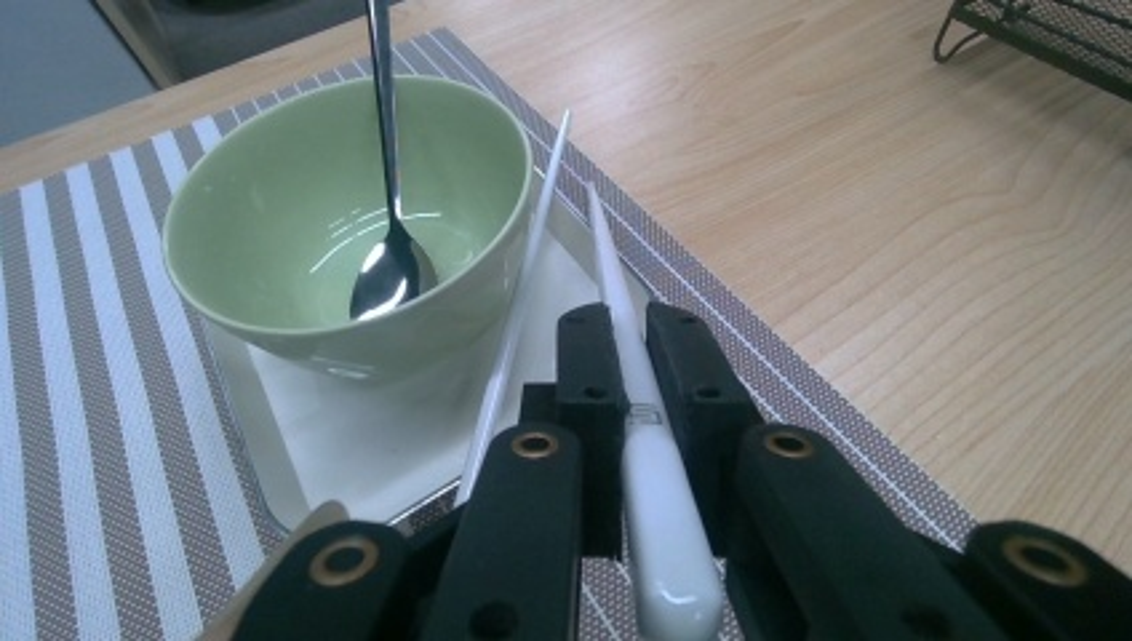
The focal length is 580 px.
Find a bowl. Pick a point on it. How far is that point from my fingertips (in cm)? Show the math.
Where the fingertips would meet: at (616, 358), depth ≈ 11.4 cm
Bowl: at (276, 223), depth ≈ 22.5 cm
Forward = object depth - fingertip depth = 22.5 - 11.4 = 11.1 cm
Right of the fingertips ≈ -12.3 cm
Down from the fingertips ≈ -4.5 cm
Total distance = √(forward² + right² + down²) = √(11.1² + (-12.3)² + (-4.5)²) = 17.2 cm
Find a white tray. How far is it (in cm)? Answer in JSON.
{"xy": [359, 444], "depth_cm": 20.8}
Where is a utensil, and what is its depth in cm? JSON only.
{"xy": [399, 273], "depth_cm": 21.6}
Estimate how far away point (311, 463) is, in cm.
20.6
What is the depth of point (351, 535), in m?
0.061
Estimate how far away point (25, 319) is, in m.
0.256
